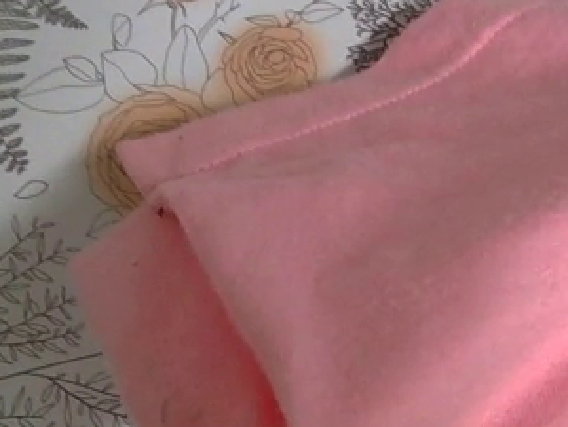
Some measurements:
From where the picture was taken, point (555, 228) is about 137 millimetres away.
From the viewpoint of this photo, point (255, 48) is 218 millimetres away.
The real-world distance between point (255, 48) and point (496, 145) is approximately 79 millimetres.
Point (555, 228) and point (297, 179) are 63 millimetres apart.
A string stretched from point (464, 71) to point (133, 224) would measure 97 millimetres.
